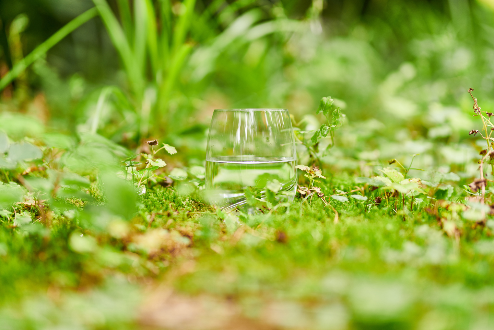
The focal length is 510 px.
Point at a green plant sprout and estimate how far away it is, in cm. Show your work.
Position in the image: (323, 128)
Edges: (309, 156), (334, 100)
Apparent size = √((334 − 309)² + (156 − 100)²) = 61 px
Real size ≈ 6.3 cm
Depth = focal length × real size / apparent size = 510 × 6.3 / 61 = 52.7 cm
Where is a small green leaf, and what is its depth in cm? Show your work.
Position in the image: (23, 152)
Edges: (8, 152), (42, 153)
Apparent size = √((42 − 8)² + (153 − 152)²) = 34 px
Real size ≈ 2.9 cm
Depth = focal length × real size / apparent size = 510 × 2.9 / 34 = 43.5 cm
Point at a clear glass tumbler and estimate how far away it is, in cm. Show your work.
Position in the image: (249, 154)
Edges: (213, 202), (283, 109)
Apparent size = √((283 − 213)² + (202 − 109)²) = 116 px
Real size ≈ 11.2 cm
Depth = focal length × real size / apparent size = 510 × 11.2 / 116 = 49.2 cm
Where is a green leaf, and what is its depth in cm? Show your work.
Position in the image: (119, 196)
Edges: (107, 173), (131, 218)
Apparent size = √((131 − 107)² + (218 − 173)²) = 51 px
Real size ≈ 3.6 cm
Depth = focal length × real size / apparent size = 510 × 3.6 / 51 = 36.0 cm
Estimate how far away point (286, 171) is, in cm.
49.2
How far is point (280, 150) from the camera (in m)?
0.495
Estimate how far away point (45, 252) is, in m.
0.403
